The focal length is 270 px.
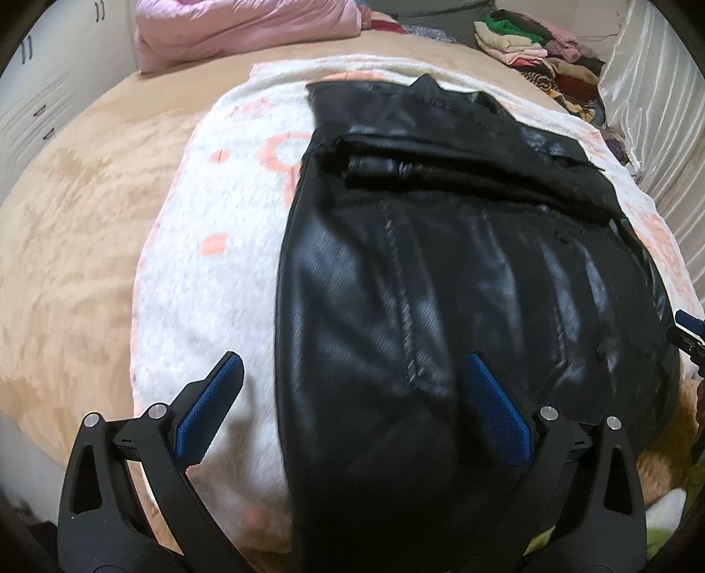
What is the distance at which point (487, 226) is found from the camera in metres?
0.184

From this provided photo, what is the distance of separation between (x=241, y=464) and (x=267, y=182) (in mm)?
202

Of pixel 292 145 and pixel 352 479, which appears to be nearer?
pixel 352 479

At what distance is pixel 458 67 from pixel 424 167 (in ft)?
2.568

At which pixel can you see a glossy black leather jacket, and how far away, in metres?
[463,287], 0.155 metres

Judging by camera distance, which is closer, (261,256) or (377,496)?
(377,496)

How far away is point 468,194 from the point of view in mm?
215

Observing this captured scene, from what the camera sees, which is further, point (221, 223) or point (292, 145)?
point (292, 145)

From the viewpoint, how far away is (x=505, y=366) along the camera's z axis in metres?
0.132

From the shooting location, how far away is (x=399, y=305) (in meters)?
0.144

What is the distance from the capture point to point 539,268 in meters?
0.170

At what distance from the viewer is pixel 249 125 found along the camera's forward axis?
10.30 inches

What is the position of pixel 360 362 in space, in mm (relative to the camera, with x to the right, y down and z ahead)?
(4, 38, 125)

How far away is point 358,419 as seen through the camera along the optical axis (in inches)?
4.41

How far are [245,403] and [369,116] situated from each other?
24.0cm

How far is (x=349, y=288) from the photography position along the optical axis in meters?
0.144

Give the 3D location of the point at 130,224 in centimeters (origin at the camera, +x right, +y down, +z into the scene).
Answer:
(-19.7, -5.1, 17.8)

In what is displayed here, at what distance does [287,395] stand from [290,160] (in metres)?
0.199

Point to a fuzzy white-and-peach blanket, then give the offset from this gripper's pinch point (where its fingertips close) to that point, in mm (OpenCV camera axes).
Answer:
(211, 246), offset (-93, -58, 32)
